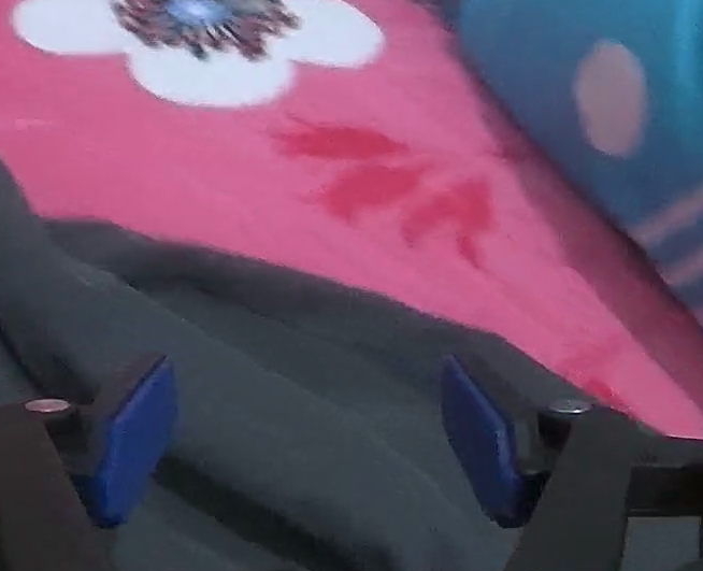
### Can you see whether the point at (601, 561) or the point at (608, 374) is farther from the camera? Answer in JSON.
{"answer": "point at (608, 374)"}

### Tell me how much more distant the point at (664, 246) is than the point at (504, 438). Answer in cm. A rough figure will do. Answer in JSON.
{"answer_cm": 27}

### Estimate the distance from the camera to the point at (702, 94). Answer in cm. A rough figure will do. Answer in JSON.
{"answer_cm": 32}

